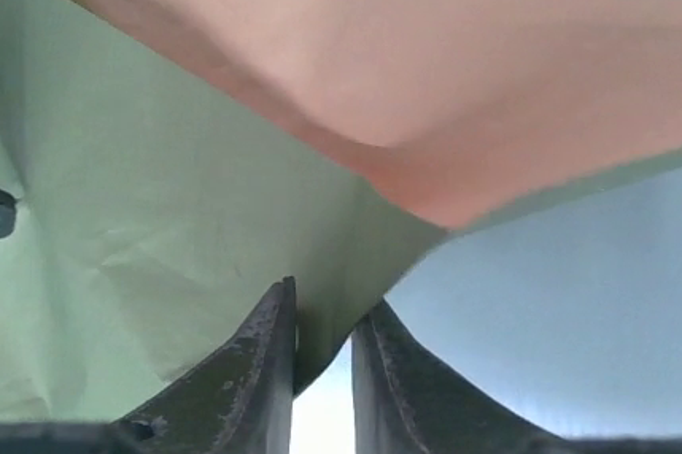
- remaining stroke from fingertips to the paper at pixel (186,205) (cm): 2.9
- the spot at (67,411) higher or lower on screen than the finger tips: lower
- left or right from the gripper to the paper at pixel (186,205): left
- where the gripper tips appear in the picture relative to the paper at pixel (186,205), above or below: below
